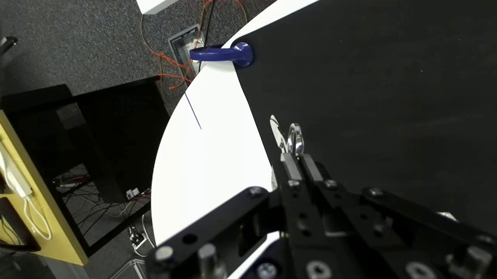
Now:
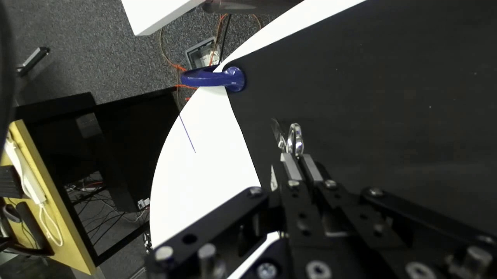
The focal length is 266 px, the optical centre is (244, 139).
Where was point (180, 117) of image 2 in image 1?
[185, 96]
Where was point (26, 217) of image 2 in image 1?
[8, 214]
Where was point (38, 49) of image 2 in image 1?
[4, 39]
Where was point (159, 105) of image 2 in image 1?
[143, 95]
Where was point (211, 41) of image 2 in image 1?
[195, 29]
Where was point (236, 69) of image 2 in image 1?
[244, 45]
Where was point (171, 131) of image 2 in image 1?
[176, 110]
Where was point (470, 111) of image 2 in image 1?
[455, 73]
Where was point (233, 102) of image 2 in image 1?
[242, 78]
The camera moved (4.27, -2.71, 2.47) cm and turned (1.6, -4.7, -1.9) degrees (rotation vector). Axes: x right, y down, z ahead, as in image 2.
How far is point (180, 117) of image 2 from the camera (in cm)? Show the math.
In image 1: (185, 96)
Lens distortion: small
Corrected for the turn = (185, 96) rotated by (-1.6, 4.7, 1.9) degrees = (209, 103)
Shift in x = 209 - 180 = 29 px
Pixels from centre = 209 - 244 = -35 px
Depth = (focal length * move right - pixels from centre * move ahead) / shift = (266 * 4.27 - (-35) * 2.47) / 29 = (1135.82 - (-86.45)) / 29 = 1222.27 / 29 = 42.1 cm
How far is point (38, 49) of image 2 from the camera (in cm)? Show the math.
In image 1: (4, 39)
Lens distortion: small
Corrected for the turn = (4, 39) rotated by (-1.6, 4.7, 1.9) degrees = (46, 47)
Shift in x = 46 - 38 = 8 px, too small to triangulate
Estimated depth: about 203.1 cm
